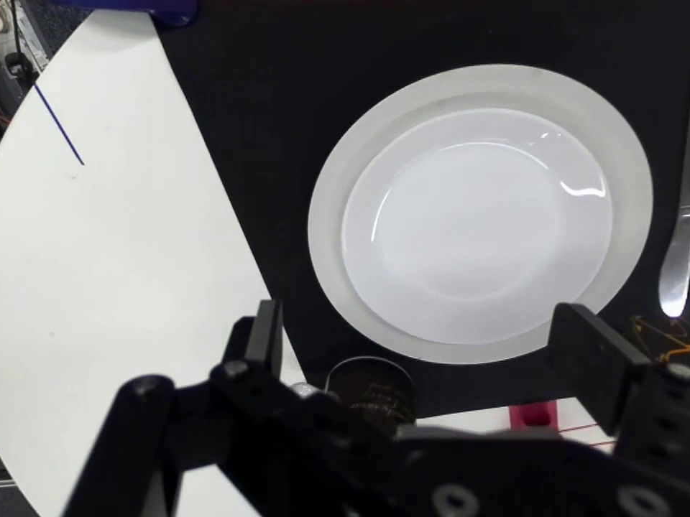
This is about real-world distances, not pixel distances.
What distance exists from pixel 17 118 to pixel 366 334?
12.62 inches

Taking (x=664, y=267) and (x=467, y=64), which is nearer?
(x=467, y=64)

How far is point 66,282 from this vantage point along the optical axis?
436 millimetres

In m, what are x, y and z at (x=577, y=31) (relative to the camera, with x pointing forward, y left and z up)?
(0.317, -0.145, 0.143)

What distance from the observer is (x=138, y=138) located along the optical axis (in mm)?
364

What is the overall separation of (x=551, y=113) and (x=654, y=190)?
10.9cm

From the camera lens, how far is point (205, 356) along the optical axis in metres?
0.47

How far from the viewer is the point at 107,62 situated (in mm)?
336

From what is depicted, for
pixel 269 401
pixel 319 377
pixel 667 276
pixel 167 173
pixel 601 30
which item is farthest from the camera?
pixel 319 377

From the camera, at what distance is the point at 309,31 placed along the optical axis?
322 mm

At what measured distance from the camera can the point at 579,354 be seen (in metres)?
0.15

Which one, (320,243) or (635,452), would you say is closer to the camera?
(635,452)

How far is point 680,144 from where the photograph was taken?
1.149 feet

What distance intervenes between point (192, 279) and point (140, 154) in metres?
0.12

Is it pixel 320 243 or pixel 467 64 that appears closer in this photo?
pixel 467 64

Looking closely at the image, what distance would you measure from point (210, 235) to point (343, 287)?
119 millimetres

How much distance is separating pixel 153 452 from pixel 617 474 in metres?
0.08

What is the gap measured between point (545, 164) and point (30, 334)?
0.49 metres

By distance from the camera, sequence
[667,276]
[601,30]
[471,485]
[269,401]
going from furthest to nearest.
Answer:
[667,276]
[601,30]
[269,401]
[471,485]

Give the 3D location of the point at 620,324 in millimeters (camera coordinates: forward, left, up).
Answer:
(429, -231, -55)

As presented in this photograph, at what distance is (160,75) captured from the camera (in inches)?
13.37

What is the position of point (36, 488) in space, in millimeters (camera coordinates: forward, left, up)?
(603, 392, -292)

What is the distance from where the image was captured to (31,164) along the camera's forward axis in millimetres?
378
